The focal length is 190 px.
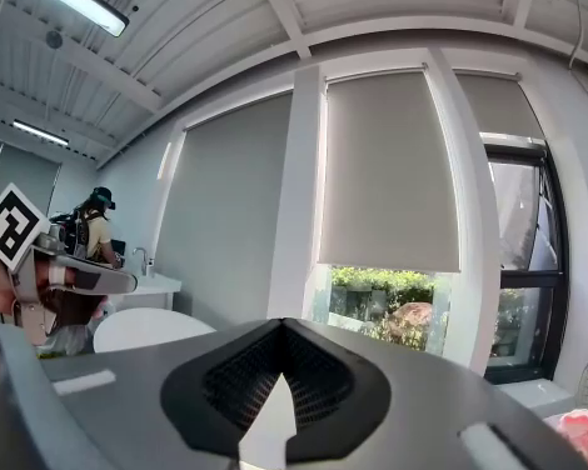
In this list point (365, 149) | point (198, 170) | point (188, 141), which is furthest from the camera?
point (188, 141)

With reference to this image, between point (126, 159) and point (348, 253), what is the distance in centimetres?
385.4

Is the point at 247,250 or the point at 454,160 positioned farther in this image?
the point at 247,250

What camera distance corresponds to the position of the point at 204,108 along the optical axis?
1.634 m

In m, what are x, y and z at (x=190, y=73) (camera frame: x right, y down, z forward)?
(-1.092, -1.730, 1.437)

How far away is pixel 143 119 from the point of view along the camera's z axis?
205.3 centimetres

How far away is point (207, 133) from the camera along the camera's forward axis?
1768 millimetres

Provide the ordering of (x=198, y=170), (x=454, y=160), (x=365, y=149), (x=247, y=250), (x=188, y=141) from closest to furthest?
(x=454, y=160) → (x=365, y=149) → (x=247, y=250) → (x=198, y=170) → (x=188, y=141)

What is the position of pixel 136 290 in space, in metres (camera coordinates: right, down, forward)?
(-1.031, 0.383, 0.994)

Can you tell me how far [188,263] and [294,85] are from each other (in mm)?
1720

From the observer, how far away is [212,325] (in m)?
1.311

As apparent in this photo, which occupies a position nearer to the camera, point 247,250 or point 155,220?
point 247,250

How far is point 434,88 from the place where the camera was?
0.883 metres

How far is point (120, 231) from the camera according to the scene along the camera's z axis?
6.660 ft

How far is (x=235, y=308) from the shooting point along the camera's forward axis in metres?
1.253

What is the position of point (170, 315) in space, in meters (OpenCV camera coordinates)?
(-0.796, 0.538, 1.040)

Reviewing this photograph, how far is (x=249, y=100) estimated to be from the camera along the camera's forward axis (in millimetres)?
1525

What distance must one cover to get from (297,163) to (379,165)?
0.497m

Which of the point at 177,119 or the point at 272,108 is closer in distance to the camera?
the point at 272,108

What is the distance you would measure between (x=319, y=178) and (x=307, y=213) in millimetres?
245

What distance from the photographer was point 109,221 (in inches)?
83.33

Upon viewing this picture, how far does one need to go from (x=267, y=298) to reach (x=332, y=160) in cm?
98.8

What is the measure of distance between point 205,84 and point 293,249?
1.853 m
